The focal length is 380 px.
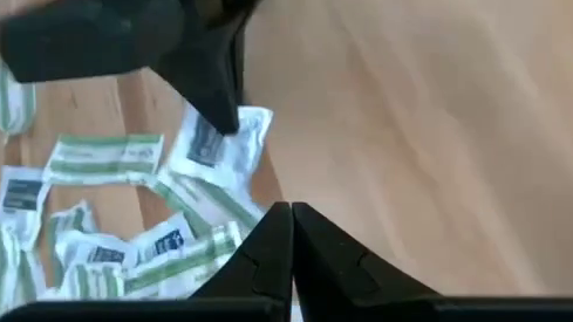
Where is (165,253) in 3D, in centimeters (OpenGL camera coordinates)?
(-7.0, -5.4, -21.6)

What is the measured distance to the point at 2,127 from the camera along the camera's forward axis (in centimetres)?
27.1

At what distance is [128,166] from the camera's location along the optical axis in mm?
239

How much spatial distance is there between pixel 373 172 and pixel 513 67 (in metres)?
0.090

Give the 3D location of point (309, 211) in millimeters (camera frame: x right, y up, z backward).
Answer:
(6, -13, -98)

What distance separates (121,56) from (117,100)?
162mm

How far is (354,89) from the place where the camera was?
0.219 metres

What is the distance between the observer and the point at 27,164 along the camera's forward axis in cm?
26.0

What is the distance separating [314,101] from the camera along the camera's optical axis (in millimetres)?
223

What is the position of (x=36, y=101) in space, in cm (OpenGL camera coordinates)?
(-19.1, 4.6, -27.4)

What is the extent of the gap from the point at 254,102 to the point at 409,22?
0.332 ft

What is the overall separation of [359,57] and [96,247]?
0.640ft

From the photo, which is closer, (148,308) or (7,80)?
(148,308)

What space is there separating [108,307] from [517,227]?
19.4cm

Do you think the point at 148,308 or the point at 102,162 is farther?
the point at 102,162

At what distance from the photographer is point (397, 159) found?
0.204 m

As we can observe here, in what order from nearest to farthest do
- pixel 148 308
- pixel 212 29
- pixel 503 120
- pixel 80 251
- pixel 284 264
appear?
pixel 148 308
pixel 284 264
pixel 212 29
pixel 503 120
pixel 80 251

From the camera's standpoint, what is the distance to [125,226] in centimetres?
22.9

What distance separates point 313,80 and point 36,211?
204 millimetres

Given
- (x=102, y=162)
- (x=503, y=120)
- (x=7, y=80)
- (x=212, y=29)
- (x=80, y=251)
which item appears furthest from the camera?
(x=7, y=80)

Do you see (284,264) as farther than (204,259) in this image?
No

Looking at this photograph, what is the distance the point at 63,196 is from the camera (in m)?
0.245

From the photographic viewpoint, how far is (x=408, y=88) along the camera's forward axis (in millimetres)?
212
